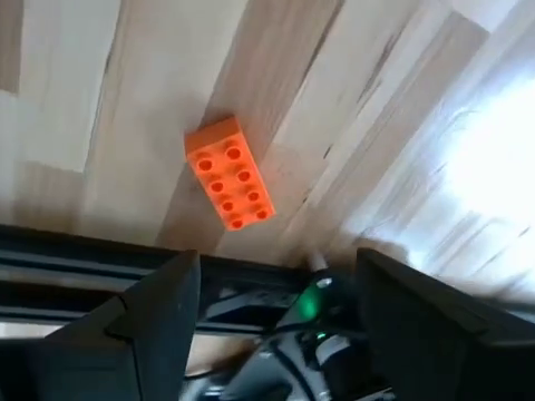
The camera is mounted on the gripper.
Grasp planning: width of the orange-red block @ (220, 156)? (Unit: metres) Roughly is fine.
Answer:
0.03
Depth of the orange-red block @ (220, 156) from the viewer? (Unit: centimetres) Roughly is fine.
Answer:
20
